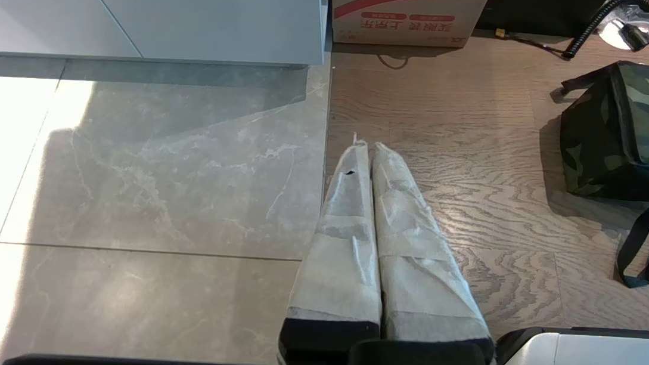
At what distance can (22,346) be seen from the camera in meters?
0.675

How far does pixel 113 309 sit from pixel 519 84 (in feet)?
3.041

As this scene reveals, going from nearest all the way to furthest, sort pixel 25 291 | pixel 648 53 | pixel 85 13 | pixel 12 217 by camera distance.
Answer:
pixel 85 13 < pixel 25 291 < pixel 12 217 < pixel 648 53

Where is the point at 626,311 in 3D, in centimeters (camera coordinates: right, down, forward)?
(53.1, 22.6, 65.8)

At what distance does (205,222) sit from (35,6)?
0.459 m

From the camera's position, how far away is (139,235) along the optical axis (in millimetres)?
732

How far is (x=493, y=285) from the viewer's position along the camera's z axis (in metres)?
0.681

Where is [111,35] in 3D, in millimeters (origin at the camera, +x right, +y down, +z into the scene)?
(-383, -265, 688)

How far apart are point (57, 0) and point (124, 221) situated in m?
0.392

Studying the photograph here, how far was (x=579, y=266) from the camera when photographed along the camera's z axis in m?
0.686

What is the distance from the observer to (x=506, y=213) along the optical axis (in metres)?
0.725

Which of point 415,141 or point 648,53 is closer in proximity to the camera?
point 415,141

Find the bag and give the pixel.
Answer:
(648, 129)

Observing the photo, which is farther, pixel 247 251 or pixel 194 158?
pixel 194 158

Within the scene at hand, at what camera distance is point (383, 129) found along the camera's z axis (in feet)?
2.606

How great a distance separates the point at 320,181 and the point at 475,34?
507 mm

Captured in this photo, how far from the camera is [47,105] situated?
2.768 ft

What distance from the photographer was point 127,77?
860mm
